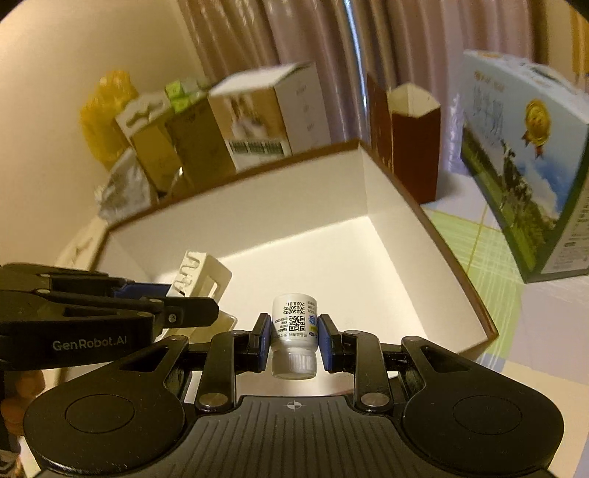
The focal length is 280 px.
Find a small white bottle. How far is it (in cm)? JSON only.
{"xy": [294, 330], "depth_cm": 12.3}
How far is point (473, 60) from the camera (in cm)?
24.8
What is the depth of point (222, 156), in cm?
116.4
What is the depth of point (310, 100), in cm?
39.4
